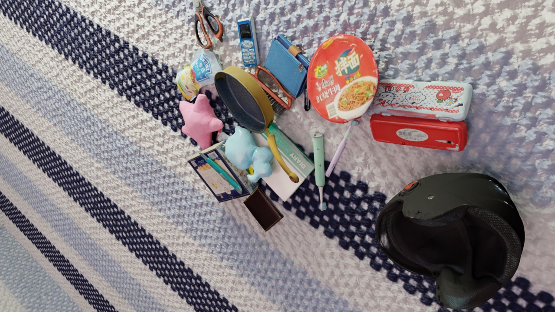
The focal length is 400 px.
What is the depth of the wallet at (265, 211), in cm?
125.6
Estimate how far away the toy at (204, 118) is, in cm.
123.7
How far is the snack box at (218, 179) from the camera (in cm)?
124.9
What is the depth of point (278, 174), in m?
1.13
